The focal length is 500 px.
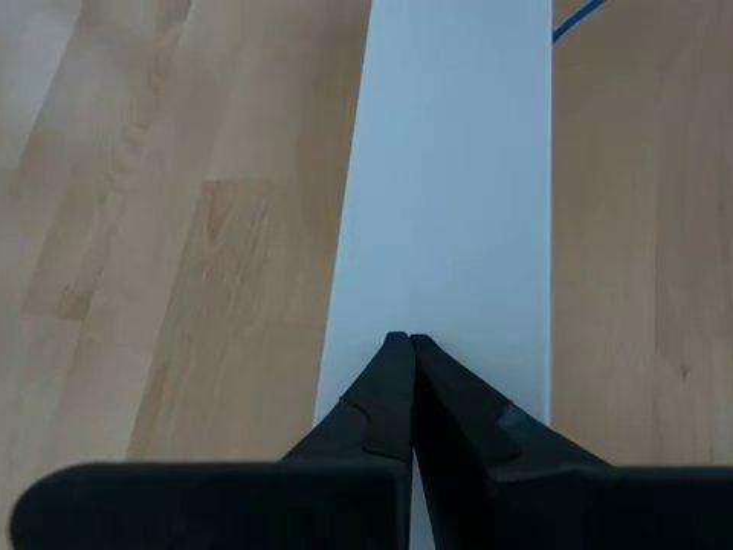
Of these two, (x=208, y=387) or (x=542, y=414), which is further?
(x=208, y=387)

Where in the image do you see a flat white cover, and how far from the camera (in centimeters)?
(452, 184), 11.7 centimeters

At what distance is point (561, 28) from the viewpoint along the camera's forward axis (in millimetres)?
185

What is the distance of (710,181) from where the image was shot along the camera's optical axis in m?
0.15

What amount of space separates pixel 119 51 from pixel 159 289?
13.6 cm

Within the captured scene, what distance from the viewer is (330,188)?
201 mm

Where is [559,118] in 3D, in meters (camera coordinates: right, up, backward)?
(0.069, 0.056, -0.177)

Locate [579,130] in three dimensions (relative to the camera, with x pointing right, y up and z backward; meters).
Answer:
(0.075, 0.051, -0.174)

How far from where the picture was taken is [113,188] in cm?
23.8

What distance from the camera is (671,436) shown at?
14.0 cm

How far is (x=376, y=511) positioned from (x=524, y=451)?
0.103 ft

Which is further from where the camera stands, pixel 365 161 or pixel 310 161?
pixel 310 161

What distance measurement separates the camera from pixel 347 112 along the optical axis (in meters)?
0.21

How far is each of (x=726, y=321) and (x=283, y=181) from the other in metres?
0.16

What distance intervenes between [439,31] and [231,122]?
12.6 centimetres

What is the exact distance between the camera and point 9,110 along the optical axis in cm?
27.6

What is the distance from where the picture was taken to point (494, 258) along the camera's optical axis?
0.11 m

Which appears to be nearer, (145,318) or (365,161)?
(365,161)
